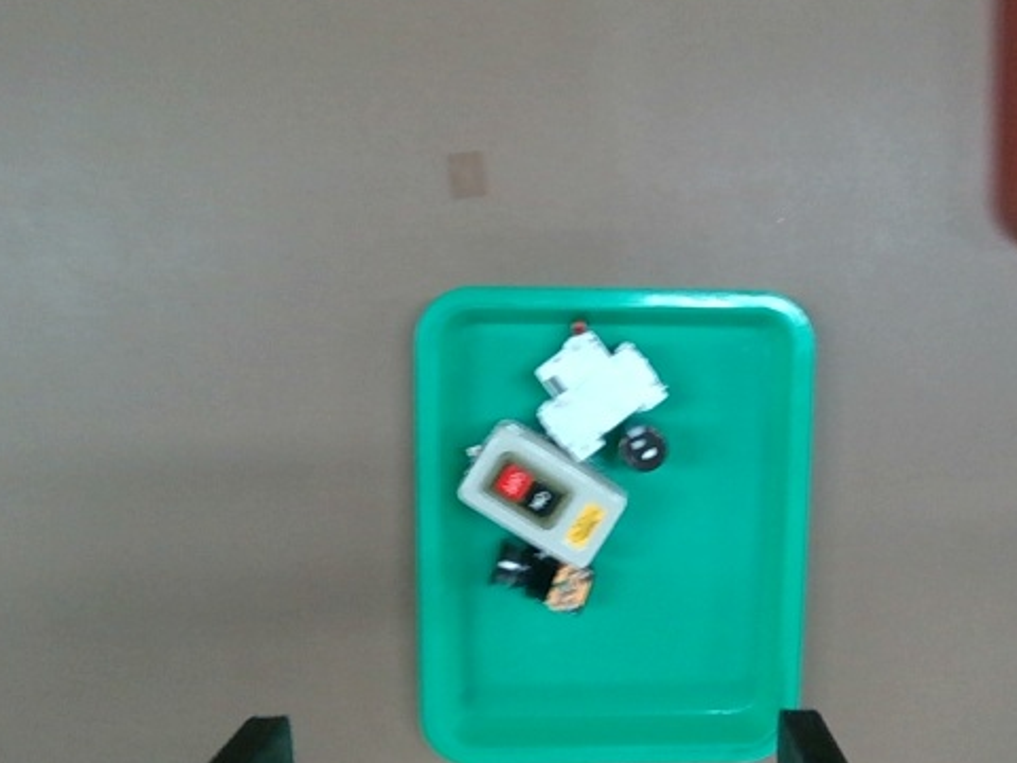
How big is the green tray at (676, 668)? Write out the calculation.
Physical size ≈ 32.7 cm
Opposite edges: (614, 291), (614, 761)
Apparent size = 761 − 291 = 470 px
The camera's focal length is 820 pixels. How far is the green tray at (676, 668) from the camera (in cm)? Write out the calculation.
Distance = focal length × physical size / apparent size = 820 × 32.7 / 470 = 57.1 cm
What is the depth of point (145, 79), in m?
0.524
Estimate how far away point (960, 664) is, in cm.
60.9
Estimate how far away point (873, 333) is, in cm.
57.3
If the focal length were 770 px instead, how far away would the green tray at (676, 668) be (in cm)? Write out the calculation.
Distance = focal length × physical size / apparent size = 770 × 32.7 / 470 = 53.6 cm
